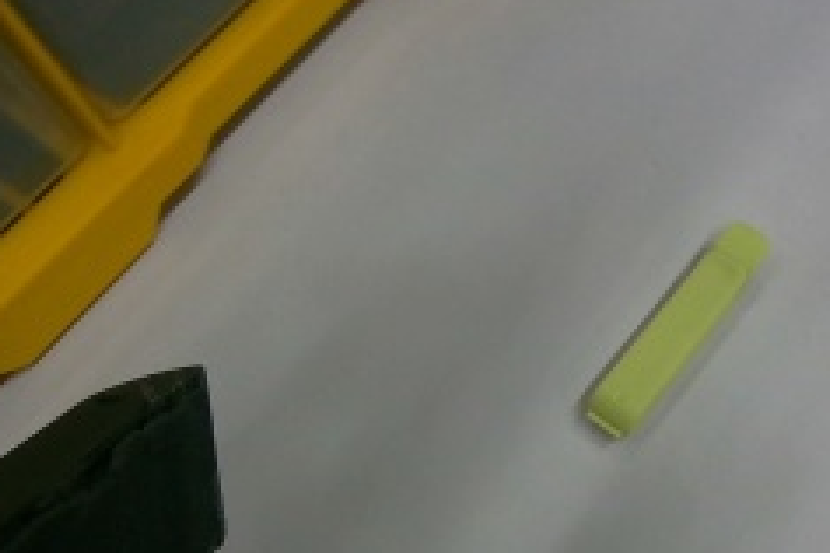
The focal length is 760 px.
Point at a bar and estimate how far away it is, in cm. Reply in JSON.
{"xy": [677, 327], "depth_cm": 19.6}
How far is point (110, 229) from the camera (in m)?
0.205
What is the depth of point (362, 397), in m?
0.202
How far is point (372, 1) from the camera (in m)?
0.253
